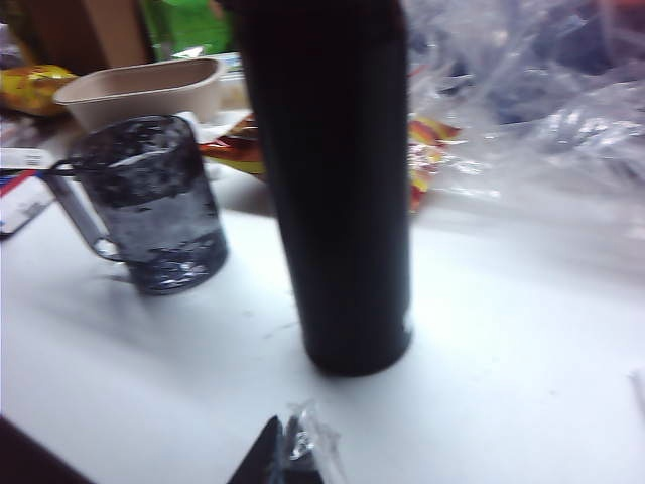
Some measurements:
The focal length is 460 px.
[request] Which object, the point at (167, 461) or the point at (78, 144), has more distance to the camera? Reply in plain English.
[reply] Of the point at (167, 461) and the point at (78, 144), the more distant from the viewpoint is the point at (78, 144).
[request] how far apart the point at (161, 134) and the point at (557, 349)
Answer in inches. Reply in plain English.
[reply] The distance separating the point at (161, 134) and the point at (557, 349) is roughly 10.4 in.
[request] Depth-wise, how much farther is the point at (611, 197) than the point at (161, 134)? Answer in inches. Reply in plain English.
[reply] Along the optical axis, the point at (611, 197) is offset behind the point at (161, 134) by 1.8 in.
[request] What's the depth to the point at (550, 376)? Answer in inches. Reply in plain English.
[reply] The camera is separated from the point at (550, 376) by 9.1 in.
